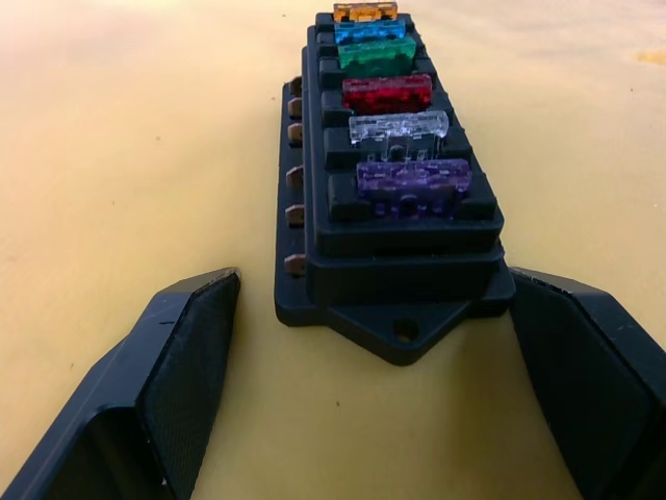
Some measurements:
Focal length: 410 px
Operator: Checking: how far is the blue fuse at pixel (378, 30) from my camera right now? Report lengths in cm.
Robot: 12.6
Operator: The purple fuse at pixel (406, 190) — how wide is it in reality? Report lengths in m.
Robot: 0.012
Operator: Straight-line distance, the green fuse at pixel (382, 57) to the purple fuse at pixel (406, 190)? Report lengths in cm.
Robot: 5.7
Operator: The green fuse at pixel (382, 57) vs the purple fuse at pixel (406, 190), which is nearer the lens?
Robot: purple fuse
